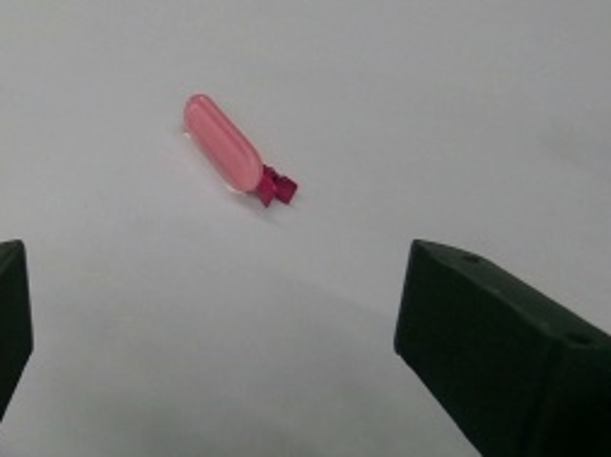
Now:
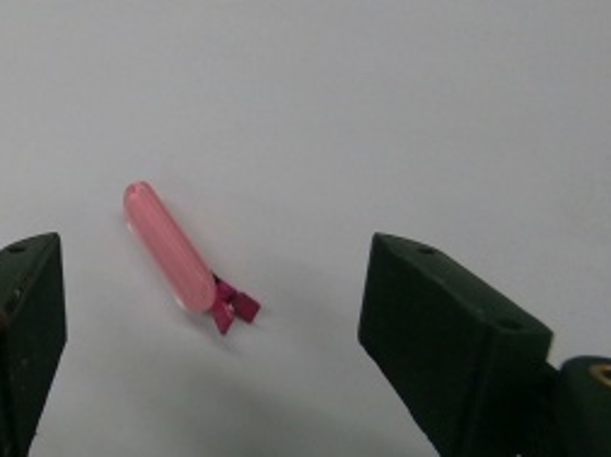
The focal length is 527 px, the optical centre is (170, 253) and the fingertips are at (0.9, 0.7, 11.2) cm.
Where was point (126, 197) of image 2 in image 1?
[187, 109]
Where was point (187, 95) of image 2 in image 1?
[237, 46]
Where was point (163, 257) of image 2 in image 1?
[217, 150]
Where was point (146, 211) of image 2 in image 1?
[205, 116]
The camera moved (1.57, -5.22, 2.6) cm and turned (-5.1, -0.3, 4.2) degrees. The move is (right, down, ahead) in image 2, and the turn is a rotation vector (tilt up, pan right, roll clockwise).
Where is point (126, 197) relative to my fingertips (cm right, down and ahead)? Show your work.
Same point in image 1: (187, 109)
Lens distortion: small
With the camera's turn undone = (187, 109) rotated by (5.1, 0.3, -4.2) degrees = (178, 56)
Disparity in y = 56 - 197 = -141 px
Pixels from centre = 56 - 253 = -197 px
Depth = (focal length * move down - pixels from centre * move ahead) / disparity = (527 * (-5.22) - (-197) * 2.6) / (-141) = (-2750.94 - (-512.2)) / (-141) = -2238.74 / (-141) = 15.9 cm
Right of the camera = (x - centre x) * depth / focal length = (126 - 170) * 15.9 / 527 = -1.3 cm
Down from the camera = (y - centre y) * depth / focal length = (197 - 253) * 15.9 / 527 = -1.7 cm
Offset = (right, down, depth) - fingertips = (-1.3, -1.7, 15.9) - (0.9, 0.7, 11.2) = (-2.2, -2.4, 4.7) cm
Would closing now pinch that exact spot? no
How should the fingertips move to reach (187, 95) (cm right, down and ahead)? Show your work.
Same point in image 1: (237, 46)
Lens distortion: small
With the camera's turn undone = (237, 46) rotated by (5.1, 0.3, -4.2) degrees = (225, -15)
Disparity in y = -15 - 95 = -110 px
Pixels from centre = -15 - 253 = -268 px
Depth = (focal length * move down - pixels from centre * move ahead) / disparity = (527 * (-5.22) - (-268) * 2.6) / (-110) = (-2750.94 - (-696.8)) / (-110) = -2054.14 / (-110) = 18.7 cm
Right of the camera = (x - centre x) * depth / focal length = (187 - 170) * 18.7 / 527 = 0.6 cm
Down from the camera = (y - centre y) * depth / focal length = (95 - 253) * 18.7 / 527 = -5.6 cm
Offset = (right, down, depth) - fingertips = (0.6, -5.6, 18.7) - (0.9, 0.7, 11.2) = (-0.3, -6.3, 7.5) cm
Would closing now pinch that exact spot? no
